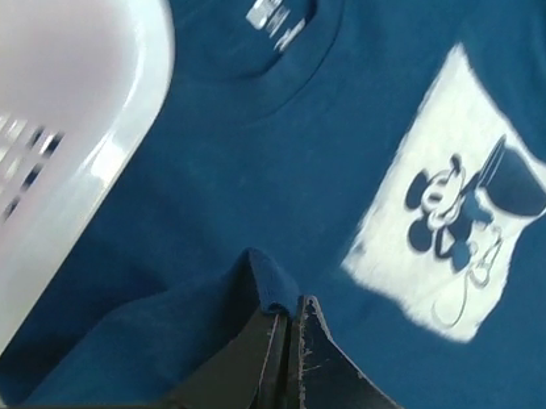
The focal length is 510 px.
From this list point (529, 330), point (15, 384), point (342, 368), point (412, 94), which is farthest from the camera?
point (529, 330)

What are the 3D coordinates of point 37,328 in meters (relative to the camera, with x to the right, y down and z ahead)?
(-0.102, 0.054, 0.230)

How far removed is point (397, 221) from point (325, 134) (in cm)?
8.5

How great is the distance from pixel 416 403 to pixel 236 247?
0.204m

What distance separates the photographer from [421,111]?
0.339 metres

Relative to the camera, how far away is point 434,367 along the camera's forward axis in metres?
0.377

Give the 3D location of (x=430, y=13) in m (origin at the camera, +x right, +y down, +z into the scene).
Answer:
(0.105, -0.126, 0.334)

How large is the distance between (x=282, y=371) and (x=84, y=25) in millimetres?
103

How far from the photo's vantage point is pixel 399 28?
0.320 metres

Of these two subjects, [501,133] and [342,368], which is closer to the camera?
[342,368]

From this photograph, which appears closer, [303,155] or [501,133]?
[303,155]

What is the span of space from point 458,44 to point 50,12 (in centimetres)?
28.9

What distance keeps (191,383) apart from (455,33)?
0.335m

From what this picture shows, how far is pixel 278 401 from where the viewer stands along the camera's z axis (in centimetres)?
8.0

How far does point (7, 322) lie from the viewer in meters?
0.132

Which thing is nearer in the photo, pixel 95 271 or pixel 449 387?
pixel 95 271

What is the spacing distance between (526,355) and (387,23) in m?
0.322

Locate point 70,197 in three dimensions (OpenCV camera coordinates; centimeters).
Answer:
(-5.0, -0.2, 13.2)

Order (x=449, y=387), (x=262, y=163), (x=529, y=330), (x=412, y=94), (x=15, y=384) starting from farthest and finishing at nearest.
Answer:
(x=529, y=330)
(x=449, y=387)
(x=412, y=94)
(x=262, y=163)
(x=15, y=384)

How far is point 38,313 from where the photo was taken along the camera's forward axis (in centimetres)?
23.0

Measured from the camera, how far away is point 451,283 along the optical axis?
37.8 centimetres

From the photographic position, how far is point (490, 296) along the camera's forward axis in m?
0.406

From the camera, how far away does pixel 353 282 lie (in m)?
0.324
